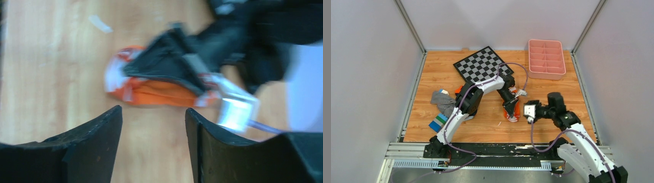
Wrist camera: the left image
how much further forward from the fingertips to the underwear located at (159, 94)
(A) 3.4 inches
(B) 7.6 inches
A
